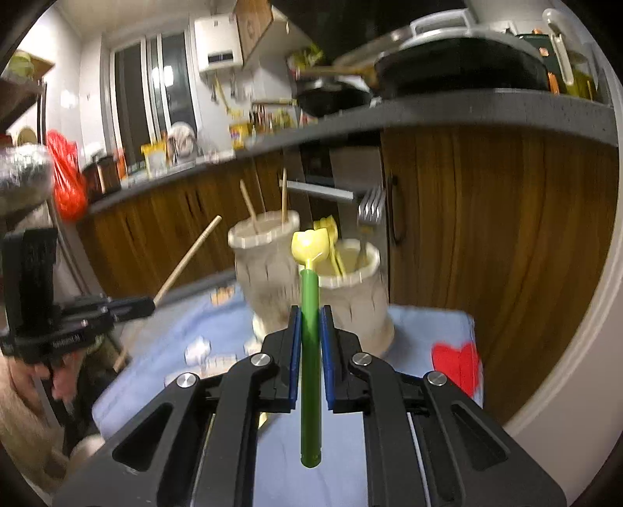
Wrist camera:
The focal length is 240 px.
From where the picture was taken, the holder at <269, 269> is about 9.4 inches away.
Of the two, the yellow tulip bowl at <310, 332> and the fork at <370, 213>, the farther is the fork.
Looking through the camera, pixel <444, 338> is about 9.7 inches away.
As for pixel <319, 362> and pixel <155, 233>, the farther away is pixel <155, 233>.
